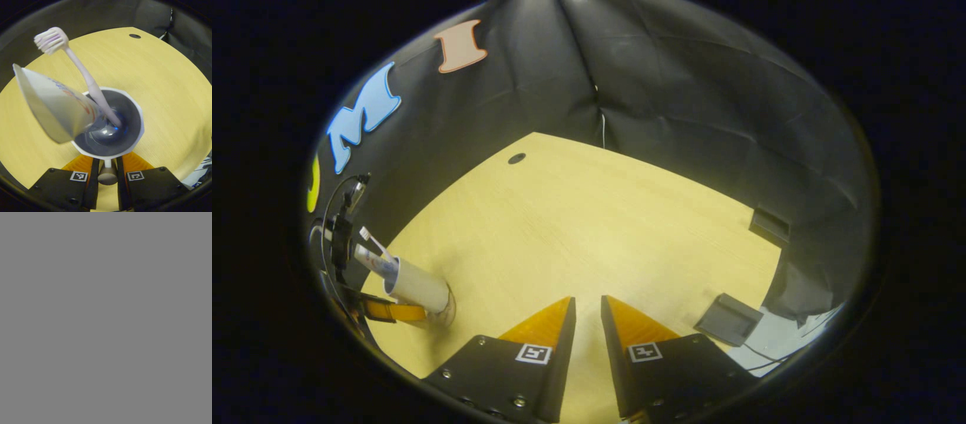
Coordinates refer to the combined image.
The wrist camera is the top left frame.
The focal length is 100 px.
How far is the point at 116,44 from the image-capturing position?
0.32 meters

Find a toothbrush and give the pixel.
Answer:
(84, 73)

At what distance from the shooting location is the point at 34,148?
20.8 centimetres

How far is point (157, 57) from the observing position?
29.1 cm

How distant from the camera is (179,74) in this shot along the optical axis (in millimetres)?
264

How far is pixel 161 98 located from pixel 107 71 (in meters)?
0.19

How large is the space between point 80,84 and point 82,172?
25.3 cm

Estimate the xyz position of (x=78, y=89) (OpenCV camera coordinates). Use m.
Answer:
(-0.080, -0.056, 0.260)

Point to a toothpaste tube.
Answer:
(54,103)

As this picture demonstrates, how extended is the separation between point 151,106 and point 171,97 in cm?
8.8

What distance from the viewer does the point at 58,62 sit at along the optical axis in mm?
303

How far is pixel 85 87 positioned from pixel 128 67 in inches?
6.16

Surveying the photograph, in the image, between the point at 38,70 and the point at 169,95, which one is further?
the point at 38,70

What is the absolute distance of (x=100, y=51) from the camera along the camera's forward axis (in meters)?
0.30

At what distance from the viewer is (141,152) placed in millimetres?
200

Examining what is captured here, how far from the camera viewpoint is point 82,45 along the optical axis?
0.33m

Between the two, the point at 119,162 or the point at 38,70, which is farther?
the point at 38,70

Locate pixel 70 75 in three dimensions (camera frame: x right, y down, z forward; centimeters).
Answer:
(-11.7, -11.4, 27.7)

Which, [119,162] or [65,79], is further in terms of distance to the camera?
[65,79]
